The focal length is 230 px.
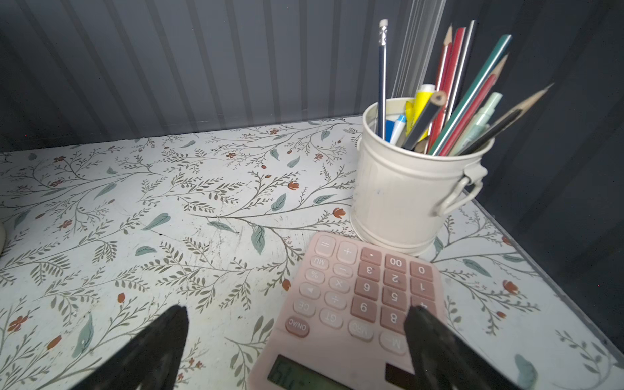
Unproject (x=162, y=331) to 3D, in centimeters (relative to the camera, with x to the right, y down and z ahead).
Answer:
(-5.2, 4.4, 7.6)

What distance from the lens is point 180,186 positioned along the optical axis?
30.8cm

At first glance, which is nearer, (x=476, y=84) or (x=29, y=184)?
(x=476, y=84)

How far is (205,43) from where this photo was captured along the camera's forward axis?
35.5 centimetres

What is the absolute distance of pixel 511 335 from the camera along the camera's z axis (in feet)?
0.62

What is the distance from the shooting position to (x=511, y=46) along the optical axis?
27.3cm

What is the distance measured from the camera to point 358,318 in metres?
0.17

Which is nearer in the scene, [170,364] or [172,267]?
[170,364]

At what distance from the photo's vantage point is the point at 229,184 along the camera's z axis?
311 millimetres

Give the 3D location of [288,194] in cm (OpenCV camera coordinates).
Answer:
(-3.2, -0.1, 29.7)

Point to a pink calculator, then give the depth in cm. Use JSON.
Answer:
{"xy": [366, 289], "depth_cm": 19.0}

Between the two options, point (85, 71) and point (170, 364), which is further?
point (85, 71)

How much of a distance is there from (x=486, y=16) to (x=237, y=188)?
0.39 metres

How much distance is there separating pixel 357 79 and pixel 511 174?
0.29m

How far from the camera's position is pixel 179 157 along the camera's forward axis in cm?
35.6

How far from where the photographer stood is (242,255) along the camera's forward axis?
234mm

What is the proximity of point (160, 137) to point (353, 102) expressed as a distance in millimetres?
384

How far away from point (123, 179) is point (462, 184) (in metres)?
0.42
